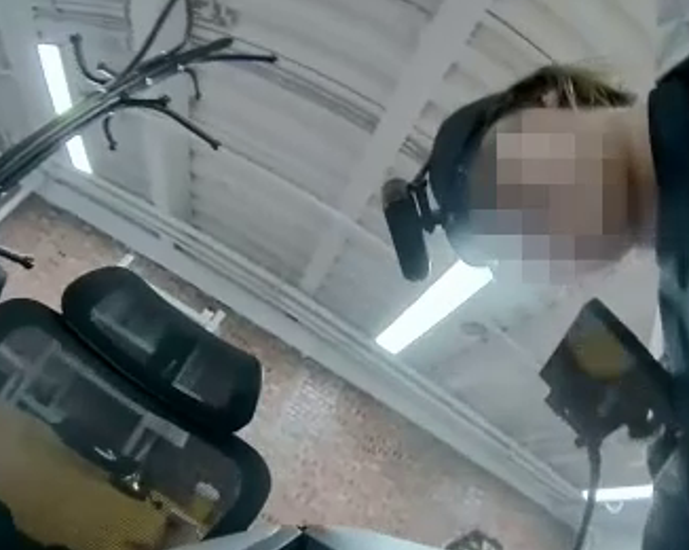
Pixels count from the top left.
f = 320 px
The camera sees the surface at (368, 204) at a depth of two hundred thirty-one centimetres.
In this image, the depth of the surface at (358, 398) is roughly three hundred five centimetres.
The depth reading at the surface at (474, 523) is two hundred seventy-eight centimetres.
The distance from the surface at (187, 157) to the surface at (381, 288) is one hundred ninety-nine centimetres.
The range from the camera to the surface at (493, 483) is three hundred ten centimetres.
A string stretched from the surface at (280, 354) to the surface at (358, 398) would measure ninety-one centimetres.
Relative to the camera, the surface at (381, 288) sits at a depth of two hundred sixty-nine centimetres.
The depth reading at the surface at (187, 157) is two hundred fifty-nine centimetres.
